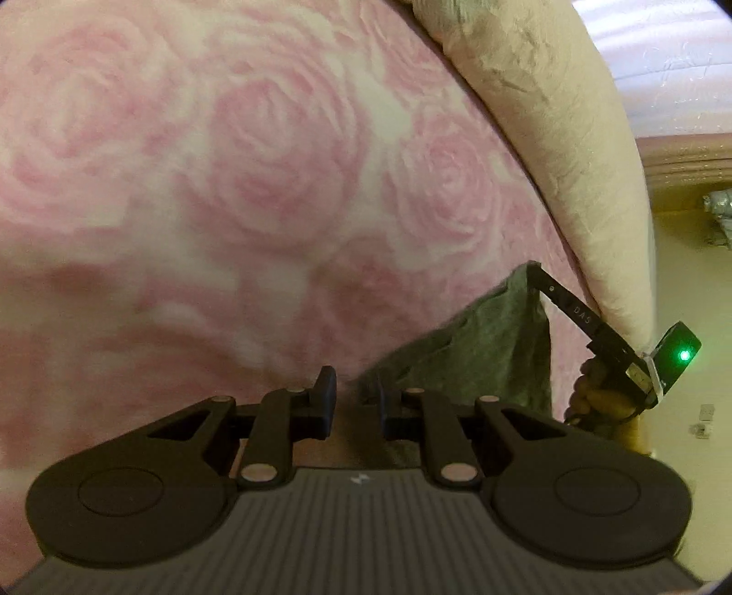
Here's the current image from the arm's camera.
Would you say the pink rose-patterned bedspread at 228,182 or the spot at pixel 435,320 is farther from the camera?
The spot at pixel 435,320
Estimate, in the real 3D scene, the distance from the spot at pixel 368,406 to the spot at pixel 589,101. (Unit: millimetres)
384 mm
Is the spot at pixel 70,212 located more distant from the camera compared to the dark green cloth at 484,347? Reply YES or NO.
NO
Of the spot at pixel 368,406 and the spot at pixel 628,251, which sits deeper in the scene?
The spot at pixel 628,251
